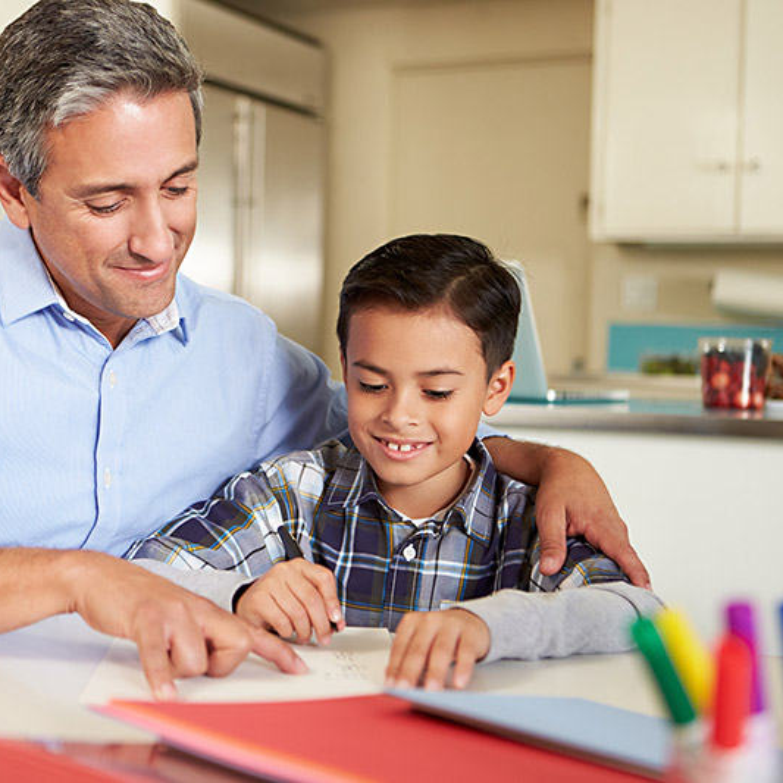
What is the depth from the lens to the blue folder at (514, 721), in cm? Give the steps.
Edges: (389, 691), (670, 766)
Physical size parallel to the image plane ~ 15.2 cm
Size in pixels = sqrt((670 - 389)**2 + (766 - 691)**2) = 291 px
Focal length ~ 1150 px
Distance = focal length * physical size / size in pixels = 1150 * 15.2 / 291 = 60.1 cm
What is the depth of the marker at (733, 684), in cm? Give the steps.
Edges: (735, 635), (727, 750)
Physical size parallel to the image plane ~ 3.5 cm
Size in pixels = sqrt((735 - 727)**2 + (750 - 635)**2) = 115 px
Distance = focal length * physical size / size in pixels = 1150 * 3.5 / 115 = 35.0 cm
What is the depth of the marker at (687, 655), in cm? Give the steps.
Edges: (662, 609), (710, 709)
Physical size parallel to the image plane ~ 3.5 cm
Size in pixels = sqrt((710 - 662)**2 + (709 - 609)**2) = 111 px
Distance = focal length * physical size / size in pixels = 1150 * 3.5 / 111 = 36.3 cm
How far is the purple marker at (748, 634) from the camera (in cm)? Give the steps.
Edges: (738, 598), (753, 715)
Physical size parallel to the image plane ~ 3.7 cm
Size in pixels = sqrt((753 - 738)**2 + (715 - 598)**2) = 118 px
Distance = focal length * physical size / size in pixels = 1150 * 3.7 / 118 = 36.1 cm
